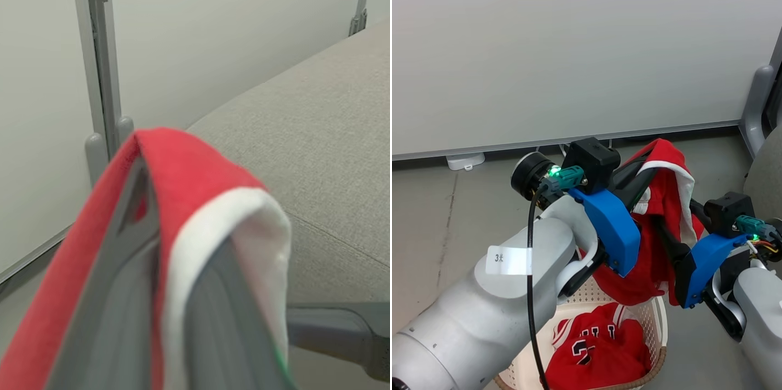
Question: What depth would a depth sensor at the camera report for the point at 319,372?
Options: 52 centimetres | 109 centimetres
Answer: 52 centimetres

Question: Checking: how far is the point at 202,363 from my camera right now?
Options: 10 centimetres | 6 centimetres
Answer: 6 centimetres

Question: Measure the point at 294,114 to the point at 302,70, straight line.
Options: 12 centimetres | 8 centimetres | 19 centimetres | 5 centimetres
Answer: 19 centimetres

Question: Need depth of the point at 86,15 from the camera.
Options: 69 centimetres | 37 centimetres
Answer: 69 centimetres

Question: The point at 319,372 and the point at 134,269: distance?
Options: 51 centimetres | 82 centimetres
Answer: 51 centimetres

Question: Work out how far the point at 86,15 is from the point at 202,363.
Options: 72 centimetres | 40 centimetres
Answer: 72 centimetres

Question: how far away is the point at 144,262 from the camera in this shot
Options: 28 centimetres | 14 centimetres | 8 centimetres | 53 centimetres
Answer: 8 centimetres

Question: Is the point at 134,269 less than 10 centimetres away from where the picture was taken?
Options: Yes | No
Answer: Yes

